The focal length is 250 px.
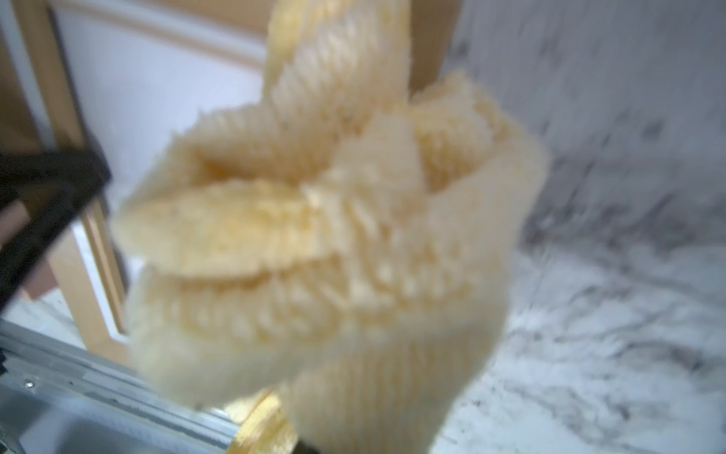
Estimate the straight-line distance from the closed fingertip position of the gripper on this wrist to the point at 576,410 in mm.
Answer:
120

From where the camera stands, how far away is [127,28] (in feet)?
0.276

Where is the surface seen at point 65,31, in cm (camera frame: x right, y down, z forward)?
(-10.3, -6.3, 9.0)

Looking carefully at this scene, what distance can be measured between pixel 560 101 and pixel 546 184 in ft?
0.076

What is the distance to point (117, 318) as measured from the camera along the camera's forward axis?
6.12 inches

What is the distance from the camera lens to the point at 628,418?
12.2cm

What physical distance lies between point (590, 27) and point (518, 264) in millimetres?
69

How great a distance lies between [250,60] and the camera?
0.086 meters

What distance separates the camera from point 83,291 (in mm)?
143

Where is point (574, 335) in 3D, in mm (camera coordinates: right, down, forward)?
(92, 44, 106)

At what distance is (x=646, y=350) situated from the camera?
0.102 meters

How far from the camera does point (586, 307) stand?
99 millimetres

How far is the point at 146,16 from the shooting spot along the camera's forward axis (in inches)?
3.21

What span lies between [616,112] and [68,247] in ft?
0.736

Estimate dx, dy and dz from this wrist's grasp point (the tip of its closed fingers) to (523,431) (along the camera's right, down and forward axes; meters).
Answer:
(0.094, 0.060, 0.048)

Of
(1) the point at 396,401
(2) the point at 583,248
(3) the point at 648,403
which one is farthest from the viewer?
(3) the point at 648,403

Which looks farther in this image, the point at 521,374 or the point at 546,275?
the point at 521,374

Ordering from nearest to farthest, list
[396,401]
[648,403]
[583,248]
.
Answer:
[396,401], [583,248], [648,403]

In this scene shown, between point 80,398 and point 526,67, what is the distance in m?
0.436

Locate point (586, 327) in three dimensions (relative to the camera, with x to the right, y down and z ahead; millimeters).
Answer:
(94, 40, 103)

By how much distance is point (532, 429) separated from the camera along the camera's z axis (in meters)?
0.141

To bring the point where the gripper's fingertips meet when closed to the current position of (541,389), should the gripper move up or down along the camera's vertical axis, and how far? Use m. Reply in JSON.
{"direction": "down", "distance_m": 0.026}

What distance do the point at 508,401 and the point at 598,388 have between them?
0.128ft

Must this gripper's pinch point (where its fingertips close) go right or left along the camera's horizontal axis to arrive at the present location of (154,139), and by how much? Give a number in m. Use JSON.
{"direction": "left", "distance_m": 0.083}

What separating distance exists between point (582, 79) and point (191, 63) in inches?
4.68

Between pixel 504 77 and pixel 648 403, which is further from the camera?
pixel 648 403

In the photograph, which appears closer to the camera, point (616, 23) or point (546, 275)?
point (616, 23)
